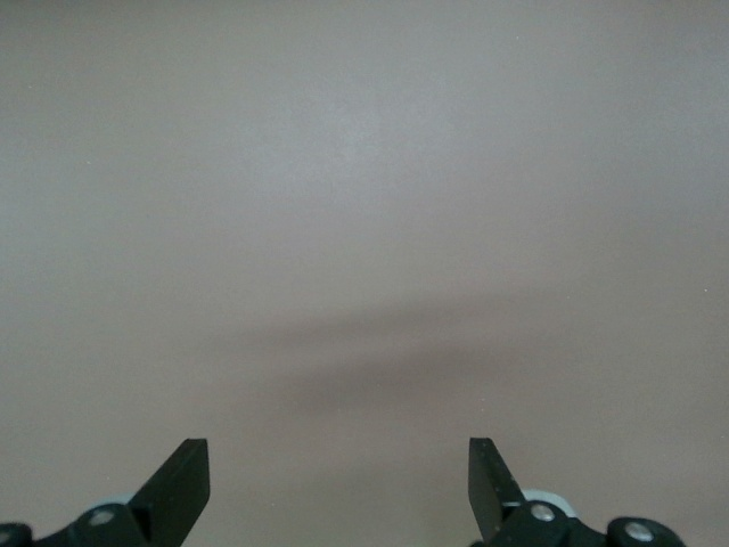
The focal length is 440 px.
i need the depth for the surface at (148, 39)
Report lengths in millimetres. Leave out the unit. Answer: 539
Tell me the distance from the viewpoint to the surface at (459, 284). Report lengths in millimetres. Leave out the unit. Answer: 595
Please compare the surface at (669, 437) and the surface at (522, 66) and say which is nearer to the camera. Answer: surface at (522, 66)
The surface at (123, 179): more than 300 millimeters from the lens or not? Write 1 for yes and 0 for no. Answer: 1
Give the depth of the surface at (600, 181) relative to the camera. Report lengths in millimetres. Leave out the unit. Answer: 575
